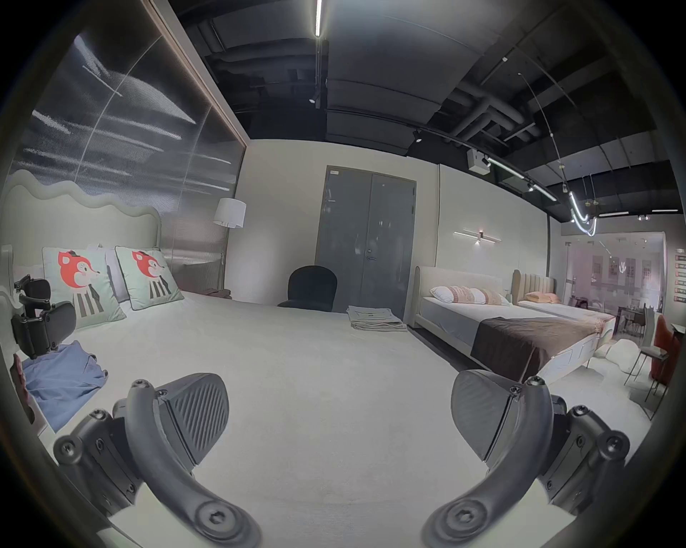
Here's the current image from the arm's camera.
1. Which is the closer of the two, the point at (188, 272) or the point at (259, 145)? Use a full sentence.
Comparing how far the point at (188, 272) and the point at (259, 145) are from the camera, the nearer is the point at (188, 272).
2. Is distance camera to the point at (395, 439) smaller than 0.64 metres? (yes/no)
yes
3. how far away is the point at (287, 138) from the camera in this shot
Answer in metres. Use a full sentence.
The camera is separated from the point at (287, 138) by 2.69 metres.
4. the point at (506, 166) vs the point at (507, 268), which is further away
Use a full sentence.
Of the two, the point at (506, 166) and the point at (507, 268), the farther is the point at (507, 268).
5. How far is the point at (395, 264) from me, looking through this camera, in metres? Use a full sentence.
Along the camera's viewing axis, the point at (395, 264) is 2.99 metres out.
